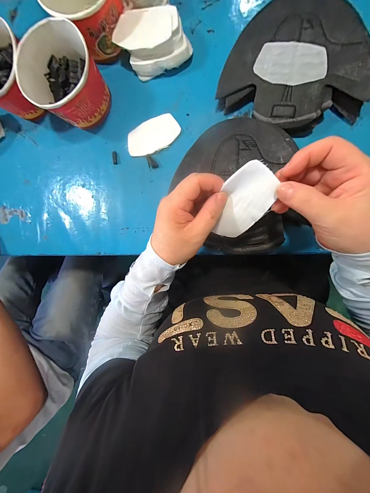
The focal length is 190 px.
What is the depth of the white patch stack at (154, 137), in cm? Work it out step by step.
Opposite edges: (127, 148), (179, 124)
Actual span ≈ 10.0 cm
Span in pixels = √((179 − 127)² + (148 − 124)²) = 57 px
Depth = focal length × actual span / span in pixels = 190 × 10.0 / 57 = 33.3 cm
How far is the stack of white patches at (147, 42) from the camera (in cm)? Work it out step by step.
Opposite edges: (132, 9), (158, 76)
Actual span ≈ 11.5 cm
Span in pixels = √((158 − 132)² + (76 − 9)²) = 72 px
Depth = focal length × actual span / span in pixels = 190 × 11.5 / 72 = 30.3 cm
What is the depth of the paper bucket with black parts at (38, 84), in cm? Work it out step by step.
Opposite edges: (38, 21), (90, 128)
Actual span ≈ 19.5 cm
Span in pixels = √((90 − 38)² + (128 − 21)²) = 119 px
Depth = focal length × actual span / span in pixels = 190 × 19.5 / 119 = 31.1 cm
